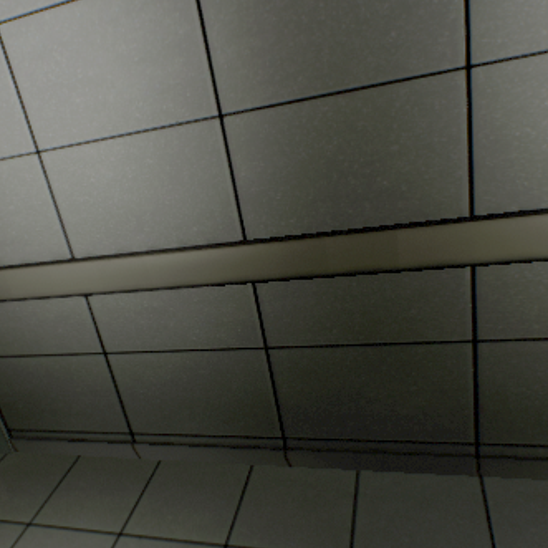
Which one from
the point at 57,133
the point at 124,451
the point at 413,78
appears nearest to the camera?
the point at 413,78

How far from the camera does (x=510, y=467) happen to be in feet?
7.44

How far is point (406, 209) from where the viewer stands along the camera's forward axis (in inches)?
76.7

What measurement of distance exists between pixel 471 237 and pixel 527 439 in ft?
3.00

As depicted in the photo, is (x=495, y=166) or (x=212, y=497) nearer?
(x=495, y=166)

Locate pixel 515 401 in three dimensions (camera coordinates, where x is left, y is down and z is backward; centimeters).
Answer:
(-92, 50, -217)

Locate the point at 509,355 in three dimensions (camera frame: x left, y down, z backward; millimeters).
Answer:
(-865, 310, -2096)

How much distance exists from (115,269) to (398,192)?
119 cm

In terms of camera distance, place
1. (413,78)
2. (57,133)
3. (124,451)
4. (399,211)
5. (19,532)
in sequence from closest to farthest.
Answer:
(413,78)
(399,211)
(57,133)
(19,532)
(124,451)

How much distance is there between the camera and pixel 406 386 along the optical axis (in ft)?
7.34

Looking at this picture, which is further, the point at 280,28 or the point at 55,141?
the point at 55,141

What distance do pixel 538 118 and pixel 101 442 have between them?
2416 mm

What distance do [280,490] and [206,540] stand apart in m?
0.40

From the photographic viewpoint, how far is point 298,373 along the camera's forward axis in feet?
7.60

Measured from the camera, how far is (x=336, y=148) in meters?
1.91

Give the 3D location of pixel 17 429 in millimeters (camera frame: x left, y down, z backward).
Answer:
(1478, 895, -2854)

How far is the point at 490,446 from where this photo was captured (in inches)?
89.4

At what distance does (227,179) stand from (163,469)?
5.00ft

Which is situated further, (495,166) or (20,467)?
(20,467)

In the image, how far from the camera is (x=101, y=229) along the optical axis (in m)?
2.22

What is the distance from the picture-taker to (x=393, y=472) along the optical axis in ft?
7.87

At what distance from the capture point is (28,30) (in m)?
1.94

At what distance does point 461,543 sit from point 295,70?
181 centimetres
